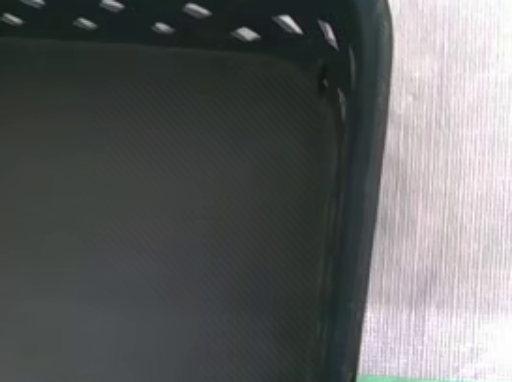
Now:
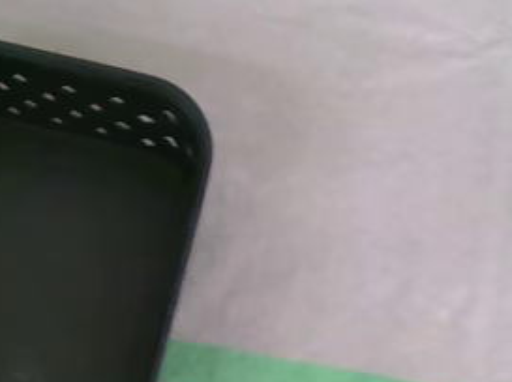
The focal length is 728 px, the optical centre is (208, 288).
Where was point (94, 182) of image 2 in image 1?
[165, 120]
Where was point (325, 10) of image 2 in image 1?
out of view
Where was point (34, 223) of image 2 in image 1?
[77, 206]
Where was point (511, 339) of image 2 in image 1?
out of view
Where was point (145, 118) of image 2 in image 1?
out of view
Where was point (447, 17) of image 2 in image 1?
out of view
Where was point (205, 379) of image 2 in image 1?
out of view
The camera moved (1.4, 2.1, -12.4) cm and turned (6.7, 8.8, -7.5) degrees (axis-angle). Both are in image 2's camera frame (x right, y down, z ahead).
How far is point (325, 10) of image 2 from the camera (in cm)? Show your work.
Match in image 1: out of view, so can't triangulate
Estimated depth ≈ 31.4 cm
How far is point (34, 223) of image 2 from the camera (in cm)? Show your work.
Match in image 1: (77, 206)
Lens distortion: small
Without the rotation = (77, 206) rotated by (-6.7, -8.8, 7.5) degrees = (-34, 265)
Shift in x = -34 - 34 = -68 px
Pixels from centre = -34 - 208 = -242 px
Depth = (focal length × move right - pixels from centre × move ahead) / shift = (728 × 1.4 - (-242) × (-12.4)) / (-68) = (1019.2 - 3000.8) / (-68) = -1981.6 / (-68) = 29.1 cm
